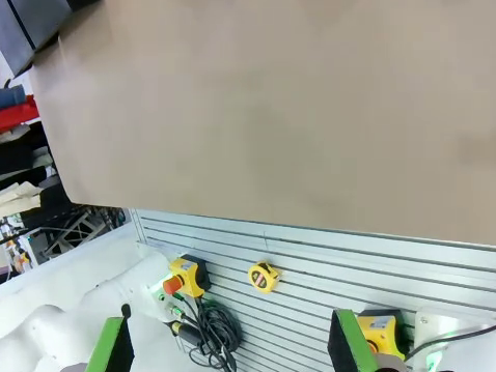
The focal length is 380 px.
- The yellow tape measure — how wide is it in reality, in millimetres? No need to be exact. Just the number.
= 59
